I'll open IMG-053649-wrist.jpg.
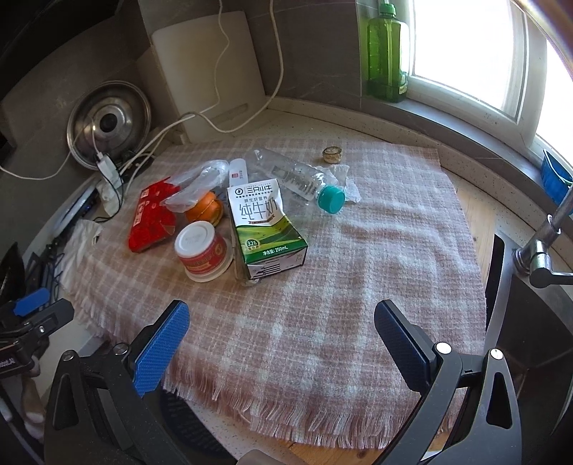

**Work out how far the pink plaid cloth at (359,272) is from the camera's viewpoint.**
Depth: 22.2 centimetres.

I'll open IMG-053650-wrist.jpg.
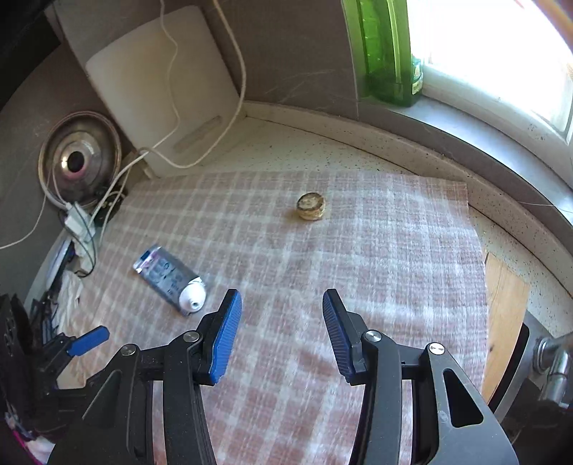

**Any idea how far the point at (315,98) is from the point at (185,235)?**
Straight line: 32.3 centimetres.

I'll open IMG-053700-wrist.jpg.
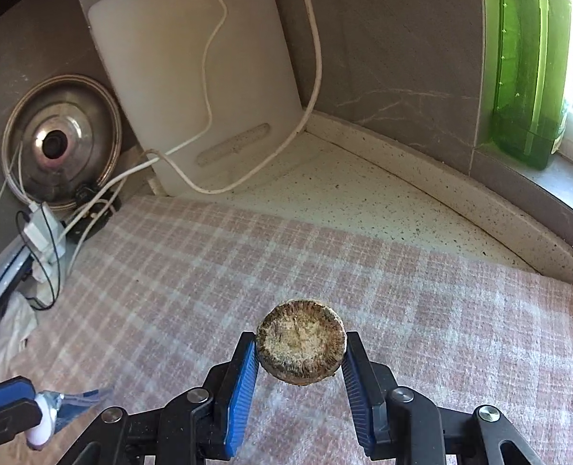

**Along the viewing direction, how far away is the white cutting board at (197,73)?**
Roughly 37.4 centimetres.

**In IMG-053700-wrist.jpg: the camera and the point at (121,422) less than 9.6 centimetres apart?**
Yep.

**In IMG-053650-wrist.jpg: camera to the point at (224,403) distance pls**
I'd say 16.9 centimetres.

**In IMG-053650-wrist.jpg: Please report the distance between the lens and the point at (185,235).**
About 31.8 centimetres.

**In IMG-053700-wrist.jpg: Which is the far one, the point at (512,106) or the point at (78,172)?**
That's the point at (78,172).

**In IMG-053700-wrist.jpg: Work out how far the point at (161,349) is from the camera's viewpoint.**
About 25.5 centimetres.

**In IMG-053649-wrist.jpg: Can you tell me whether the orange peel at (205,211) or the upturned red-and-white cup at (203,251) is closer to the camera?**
The upturned red-and-white cup is in front.

